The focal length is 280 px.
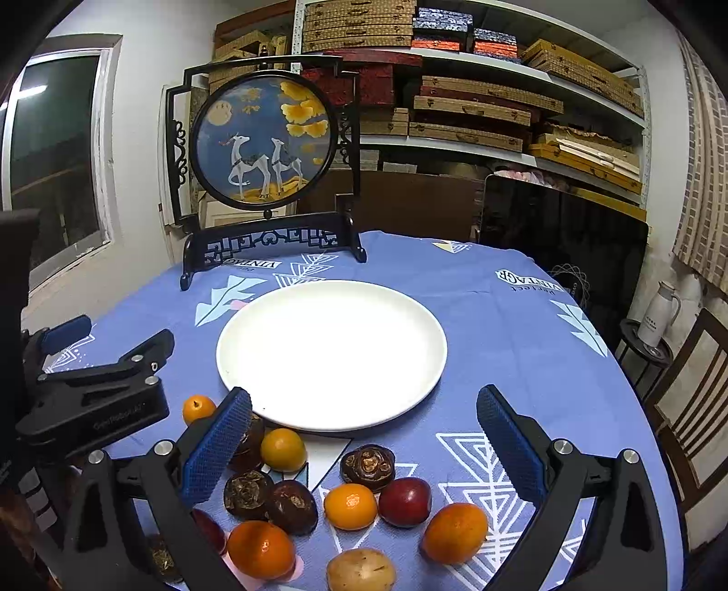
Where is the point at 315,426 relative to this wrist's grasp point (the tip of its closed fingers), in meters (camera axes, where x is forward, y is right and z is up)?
(0.070, -0.040, -0.053)

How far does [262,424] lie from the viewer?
0.194 m

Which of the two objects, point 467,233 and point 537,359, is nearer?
point 537,359

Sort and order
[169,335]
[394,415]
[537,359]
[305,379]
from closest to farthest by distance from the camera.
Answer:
[169,335], [394,415], [305,379], [537,359]

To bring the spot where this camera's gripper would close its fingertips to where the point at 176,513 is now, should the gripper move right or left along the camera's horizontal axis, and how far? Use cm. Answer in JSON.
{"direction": "left", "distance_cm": 4.5}

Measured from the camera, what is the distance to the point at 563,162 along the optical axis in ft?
2.956

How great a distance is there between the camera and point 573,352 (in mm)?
310

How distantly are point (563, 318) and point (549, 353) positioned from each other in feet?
0.359

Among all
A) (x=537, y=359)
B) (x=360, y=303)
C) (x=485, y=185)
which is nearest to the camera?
(x=537, y=359)

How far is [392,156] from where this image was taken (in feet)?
3.889

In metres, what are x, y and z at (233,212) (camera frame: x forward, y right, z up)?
(1.320, -0.709, 0.518)

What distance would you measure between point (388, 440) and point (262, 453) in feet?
0.356

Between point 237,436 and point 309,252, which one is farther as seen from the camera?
point 309,252

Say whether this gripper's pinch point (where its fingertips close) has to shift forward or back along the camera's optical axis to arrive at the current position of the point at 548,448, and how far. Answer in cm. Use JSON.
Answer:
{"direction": "back", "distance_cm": 6.5}

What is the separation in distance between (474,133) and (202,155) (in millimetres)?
1088

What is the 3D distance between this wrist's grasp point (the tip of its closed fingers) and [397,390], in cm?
15.1

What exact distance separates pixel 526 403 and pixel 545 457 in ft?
0.766

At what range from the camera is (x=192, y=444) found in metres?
0.067

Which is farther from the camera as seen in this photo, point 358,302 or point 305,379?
point 358,302

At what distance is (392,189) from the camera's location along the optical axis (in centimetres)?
118.9

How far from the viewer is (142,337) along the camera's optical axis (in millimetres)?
326

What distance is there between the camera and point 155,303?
41.2 cm

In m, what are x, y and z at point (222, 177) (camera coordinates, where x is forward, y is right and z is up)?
(0.462, -0.287, 0.263)

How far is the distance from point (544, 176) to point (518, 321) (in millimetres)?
1146

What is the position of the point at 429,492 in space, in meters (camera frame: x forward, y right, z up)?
(0.157, 0.043, -0.124)

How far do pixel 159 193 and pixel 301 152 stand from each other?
1171 millimetres

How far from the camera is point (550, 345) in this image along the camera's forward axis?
0.327 m
